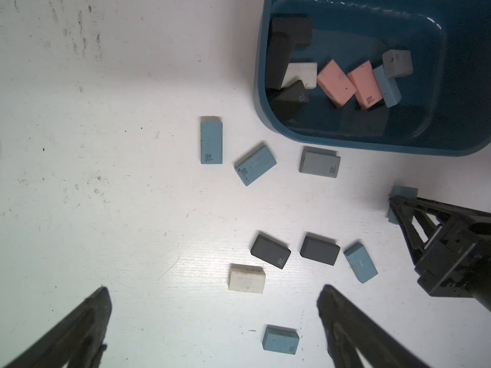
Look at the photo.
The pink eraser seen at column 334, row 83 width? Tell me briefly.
28 millimeters
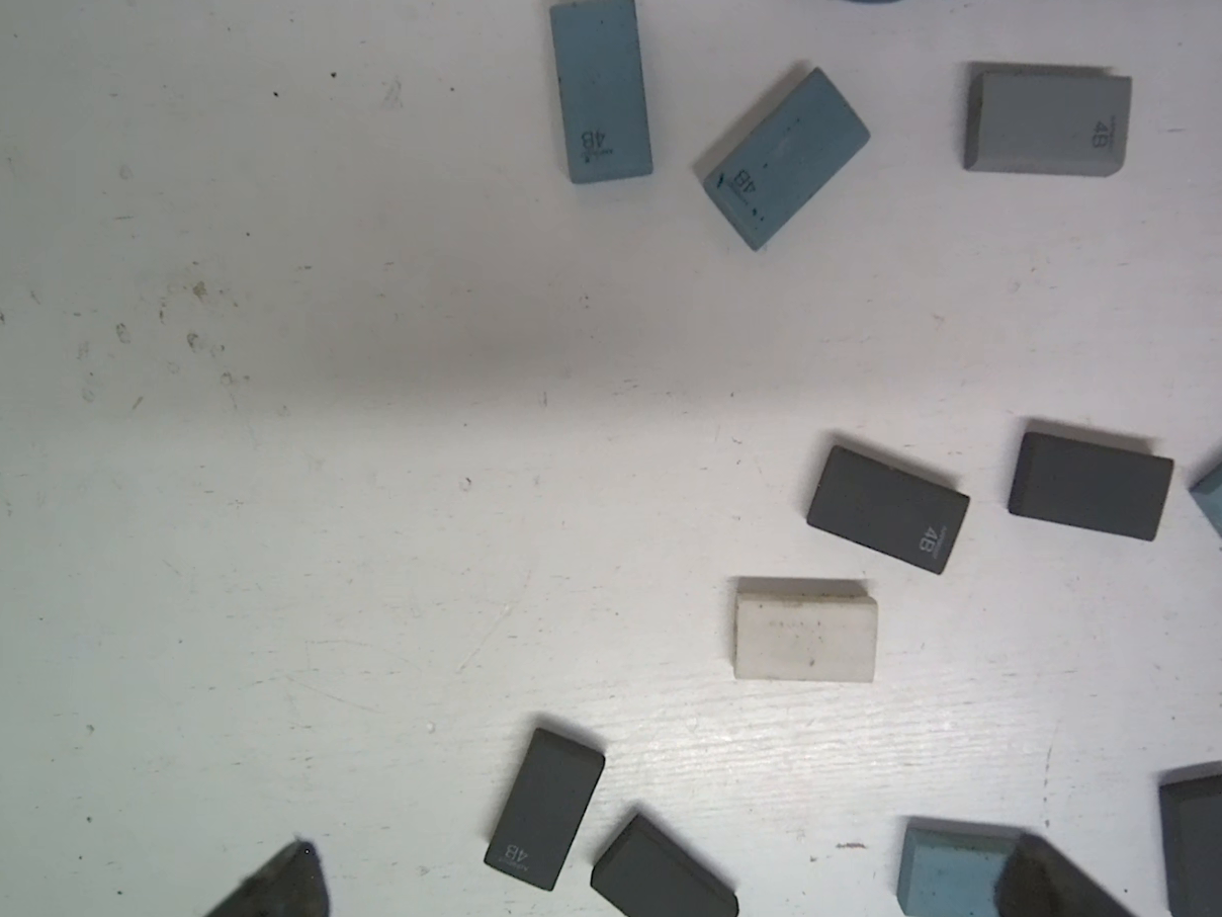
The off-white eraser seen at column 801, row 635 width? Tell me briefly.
26 millimeters
